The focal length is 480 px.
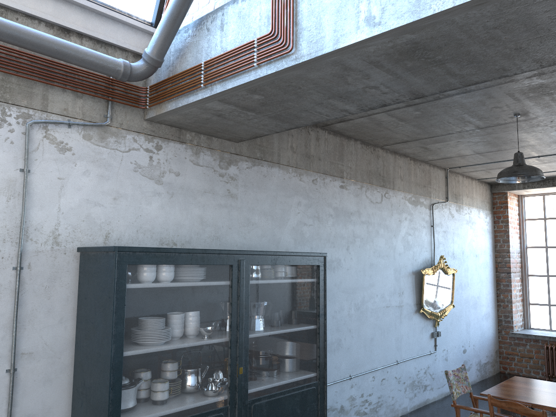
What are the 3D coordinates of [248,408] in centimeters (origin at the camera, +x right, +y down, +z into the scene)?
(-25, 170, 410)

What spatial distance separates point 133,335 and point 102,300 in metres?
0.33

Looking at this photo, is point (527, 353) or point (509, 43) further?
point (527, 353)

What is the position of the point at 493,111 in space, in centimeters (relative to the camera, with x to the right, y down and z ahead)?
(241, -109, 538)

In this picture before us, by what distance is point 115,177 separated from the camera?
3.99 metres

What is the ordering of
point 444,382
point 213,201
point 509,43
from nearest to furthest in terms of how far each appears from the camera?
point 509,43, point 213,201, point 444,382

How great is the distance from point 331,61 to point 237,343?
241 centimetres

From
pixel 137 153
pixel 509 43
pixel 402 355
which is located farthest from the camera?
pixel 402 355

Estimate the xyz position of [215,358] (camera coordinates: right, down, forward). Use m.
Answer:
(-0.50, 1.21, 3.90)

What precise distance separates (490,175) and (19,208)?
8329mm

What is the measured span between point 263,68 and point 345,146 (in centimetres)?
336

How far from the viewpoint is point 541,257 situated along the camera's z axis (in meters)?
10.2

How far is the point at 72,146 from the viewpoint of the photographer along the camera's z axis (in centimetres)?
374

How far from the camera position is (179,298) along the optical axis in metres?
3.69

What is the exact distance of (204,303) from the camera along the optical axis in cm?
386

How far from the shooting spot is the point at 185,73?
12.4 ft

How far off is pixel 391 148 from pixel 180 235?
13.0 feet

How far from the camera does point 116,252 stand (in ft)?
10.8

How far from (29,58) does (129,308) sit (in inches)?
78.1

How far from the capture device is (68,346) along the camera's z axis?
3.61 meters

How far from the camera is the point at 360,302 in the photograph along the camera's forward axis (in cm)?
643

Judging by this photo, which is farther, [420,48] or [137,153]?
[137,153]

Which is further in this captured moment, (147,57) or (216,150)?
(216,150)
